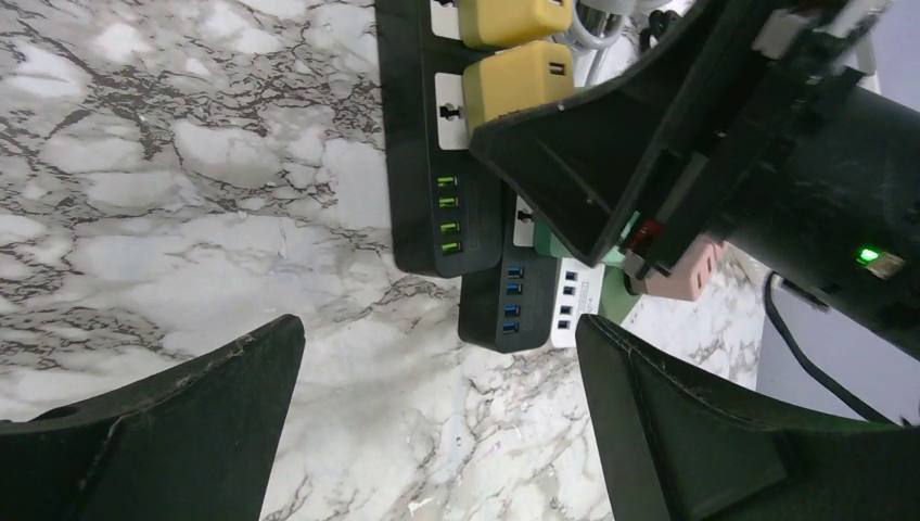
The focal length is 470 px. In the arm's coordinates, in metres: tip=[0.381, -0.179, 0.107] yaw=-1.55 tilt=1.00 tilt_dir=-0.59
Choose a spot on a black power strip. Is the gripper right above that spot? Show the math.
Black power strip: at (509, 292)
Going straight down, the gripper lands at: (314, 291)
Error right in the picture ~ 0.100 m
Error up in the picture ~ -0.008 m
Picture right, in the arm's axes = (cos(yaw), sin(yaw)) = (cos(-1.55), sin(-1.55)) = (0.021, -1.000)
Picture up, in the arm's axes = (-sin(yaw), cos(yaw)) = (1.000, 0.021)
Move = error right * picture right + error up * picture up = 0.100 * (0.021, -1.000) + (-0.008) * (1.000, 0.021) = (-0.006, -0.100) m
New position = tip + move = (0.381, -0.179) + (-0.006, -0.100) = (0.375, -0.279) m
Length of the move = sqrt((-0.006)**2 + (-0.100)**2) = 0.100 m
Lined up (within 0.02 m)? 0.100 >= 0.02, so no
